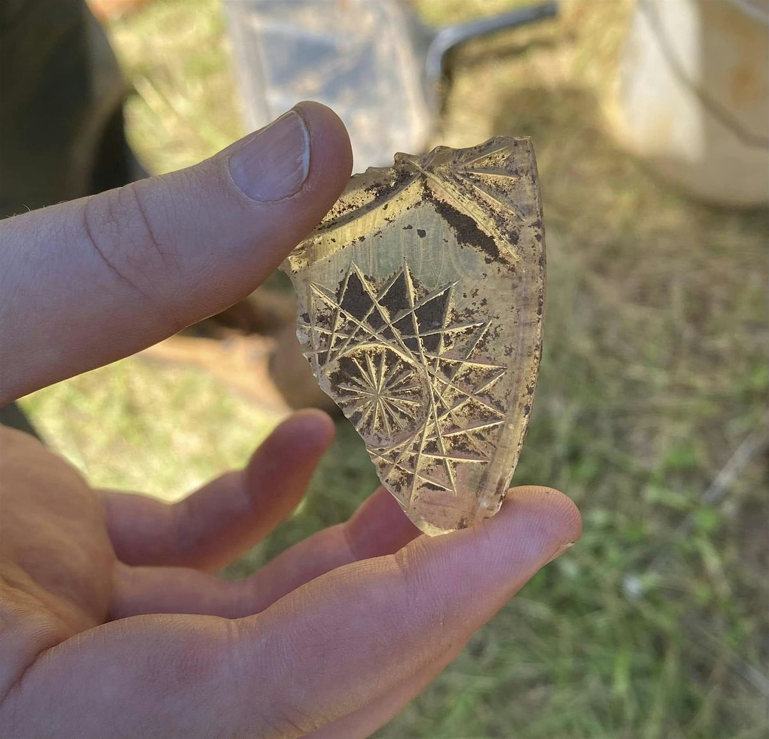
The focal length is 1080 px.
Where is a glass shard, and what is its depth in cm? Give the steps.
Pixel: (430, 322)
Opposite edges: (430, 153), (434, 534)
Span in pixels = sqrt((434 - 430)^2 + (534 - 153)^2) = 381 px
True span: about 7.8 cm
Depth = focal length * true span / span in pixels = 1080 * 7.8 / 381 = 22.1 cm
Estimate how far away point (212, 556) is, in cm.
28.3
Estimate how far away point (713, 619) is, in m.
0.324
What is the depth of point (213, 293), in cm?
20.3
